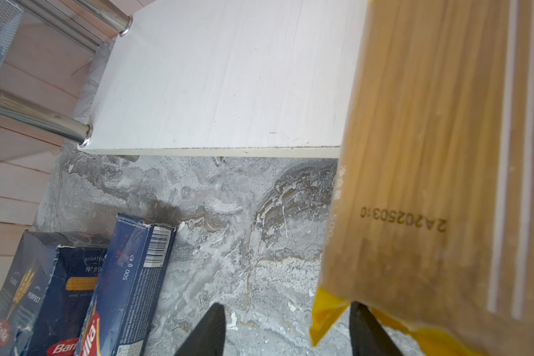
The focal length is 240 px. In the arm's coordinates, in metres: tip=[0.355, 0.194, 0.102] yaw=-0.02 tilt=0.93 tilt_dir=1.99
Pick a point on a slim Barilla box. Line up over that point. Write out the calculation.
Slim Barilla box: pixel (118, 321)
Where the gripper would land: (295, 314)
Offset right in the picture ~ -0.220 m
Offset up in the picture ~ -0.027 m
Picture right, in the arm's axes = (cos(yaw), sin(yaw)) = (cos(-0.02), sin(-0.02)) = (1.000, -0.020)
Picture up, in the arm's axes = (-sin(yaw), cos(yaw)) = (0.020, 1.000)
Move = offset right * picture right + offset up * picture up = -0.220 * (1.000, -0.020) + (-0.027) * (0.020, 1.000) = (-0.221, -0.023) m
Target = tip + move = (0.355, 0.194) + (-0.221, -0.023) = (0.134, 0.171) m
Distance to move = sqrt((-0.221)**2 + (-0.023)**2) = 0.222 m
Lined up before moving (within 0.02 m)? 0.222 >= 0.02, so no
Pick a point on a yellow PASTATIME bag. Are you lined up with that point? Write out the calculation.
Yellow PASTATIME bag: pixel (458, 239)
Where the gripper would land: (295, 314)
Offset right in the picture ~ 0.062 m
Offset up in the picture ~ 0.025 m
Picture right, in the arm's axes = (cos(yaw), sin(yaw)) = (cos(-0.02), sin(-0.02)) = (1.000, -0.020)
Picture up, in the arm's axes = (-sin(yaw), cos(yaw)) = (0.020, 1.000)
Move = offset right * picture right + offset up * picture up = 0.062 * (1.000, -0.020) + 0.025 * (0.020, 1.000) = (0.062, 0.024) m
Target = tip + move = (0.355, 0.194) + (0.062, 0.024) = (0.417, 0.218) m
Distance to move = sqrt(0.062**2 + 0.024**2) = 0.066 m
Lined up (within 0.02 m)? 0.066 >= 0.02, so no
